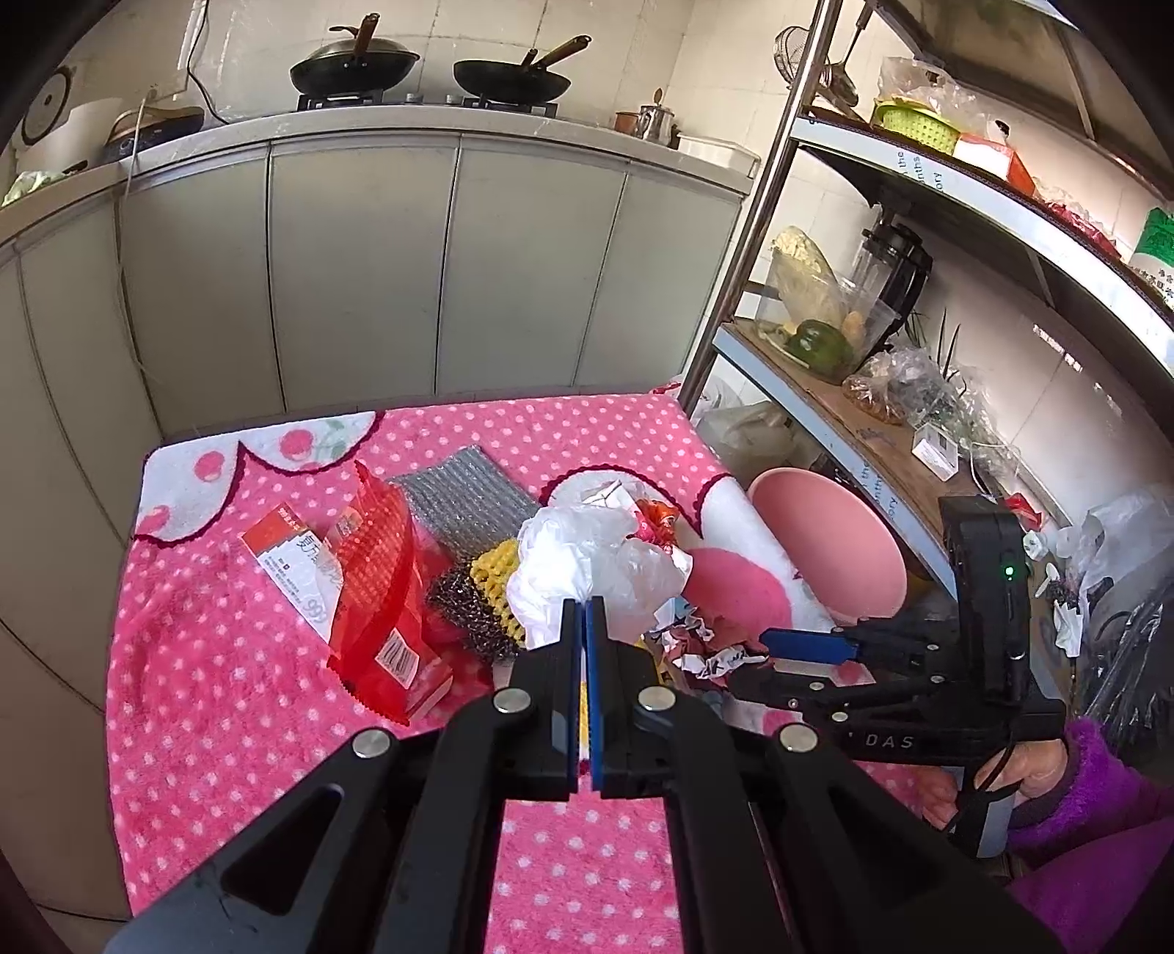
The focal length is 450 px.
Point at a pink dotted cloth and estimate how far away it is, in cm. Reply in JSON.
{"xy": [226, 704], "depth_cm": 17.2}
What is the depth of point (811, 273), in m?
0.561
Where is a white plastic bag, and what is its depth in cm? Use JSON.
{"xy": [577, 551], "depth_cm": 13.8}
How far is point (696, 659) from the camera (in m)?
0.218
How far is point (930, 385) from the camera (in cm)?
55.4
